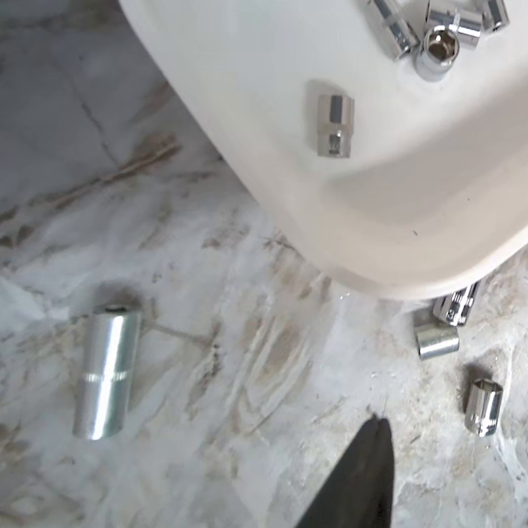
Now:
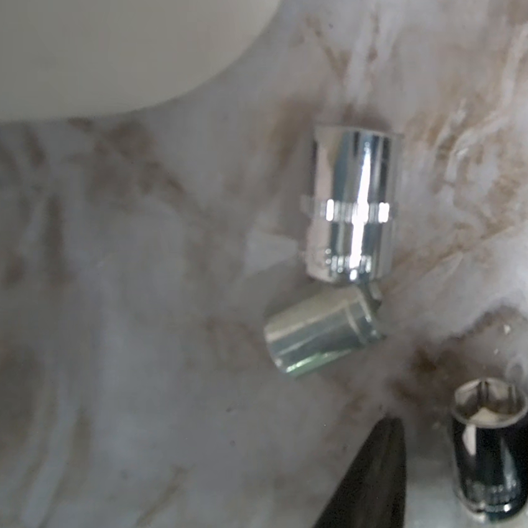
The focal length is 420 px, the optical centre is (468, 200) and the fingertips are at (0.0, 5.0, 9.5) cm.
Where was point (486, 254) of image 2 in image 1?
[495, 324]
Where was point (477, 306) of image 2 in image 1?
[487, 346]
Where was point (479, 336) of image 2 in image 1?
[484, 359]
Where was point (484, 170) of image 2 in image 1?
[501, 290]
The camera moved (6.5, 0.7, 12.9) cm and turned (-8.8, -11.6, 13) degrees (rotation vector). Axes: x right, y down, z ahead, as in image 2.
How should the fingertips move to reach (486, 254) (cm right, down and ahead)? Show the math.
Match in image 1: (495, 324)
Lens distortion: small
Corrected for the turn = (495, 324) rotated by (8.8, 11.6, -13) degrees = (600, 241)
Disparity in x = 600 - 486 = 114 px
Pixels from centre = 600 - 468 = 132 px
Depth = (focal length * move right - pixels from centre * move ahead) / disparity = (420 * 6.5 - 132 * 12.9) / 114 = (2730 - 1702.8) / 114 = 1027.2 / 114 = 9.0 cm
Right of the camera = (x - centre x) * depth / focal length = (486 - 468) * 9.0 / 420 = 0.4 cm
Down from the camera = (y - centre y) * depth / focal length = (254 - 200) * 9.0 / 420 = 1.2 cm
Offset = (right, down, depth) - fingertips = (0.4, 1.2, 9.0) - (0.0, 5.0, 9.5) = (0.4, -3.8, -0.5) cm
Between the fingers? no
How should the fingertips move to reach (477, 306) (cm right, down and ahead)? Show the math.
Match in image 1: (487, 346)
Lens distortion: small
Corrected for the turn = (487, 346) rotated by (8.8, 11.6, -13) degrees = (597, 264)
Disparity in x = 597 - 477 = 120 px
Pixels from centre = 597 - 468 = 129 px
Depth = (focal length * move right - pixels from centre * move ahead) / disparity = (420 * 6.5 - 129 * 12.9) / 120 = (2730 - 1664.1) / 120 = 1065.9 / 120 = 8.9 cm
Right of the camera ~ 0.2 cm
Down from the camera ~ 2.1 cm
Offset = (right, down, depth) - fingertips = (0.2, 2.1, 8.9) - (0.0, 5.0, 9.5) = (0.2, -2.9, -0.6) cm
Between the fingers? no
